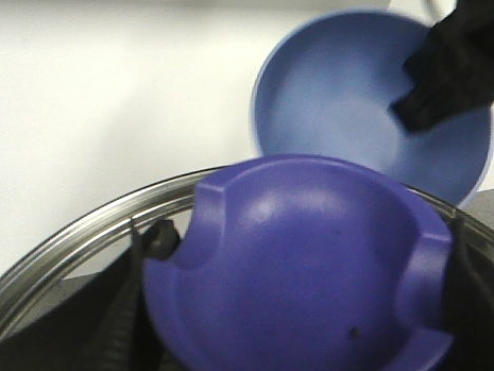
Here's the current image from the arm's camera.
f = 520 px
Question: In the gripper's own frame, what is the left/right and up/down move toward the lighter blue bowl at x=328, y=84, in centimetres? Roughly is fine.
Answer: right 2 centimetres, then down 3 centimetres

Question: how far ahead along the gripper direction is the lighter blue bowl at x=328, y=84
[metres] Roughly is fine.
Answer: 0.24 metres

